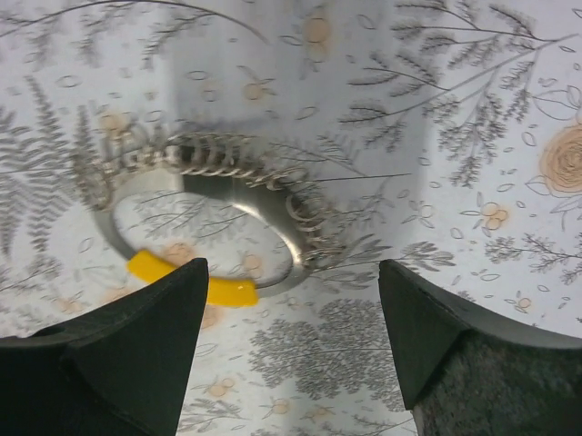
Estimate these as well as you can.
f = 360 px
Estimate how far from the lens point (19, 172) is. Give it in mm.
195mm
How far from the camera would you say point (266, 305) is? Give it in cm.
22.5cm
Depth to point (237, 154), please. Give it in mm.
191mm
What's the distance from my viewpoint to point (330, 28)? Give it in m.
0.170m
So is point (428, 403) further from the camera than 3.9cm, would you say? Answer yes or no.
Yes
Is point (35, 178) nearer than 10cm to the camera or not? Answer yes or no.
No
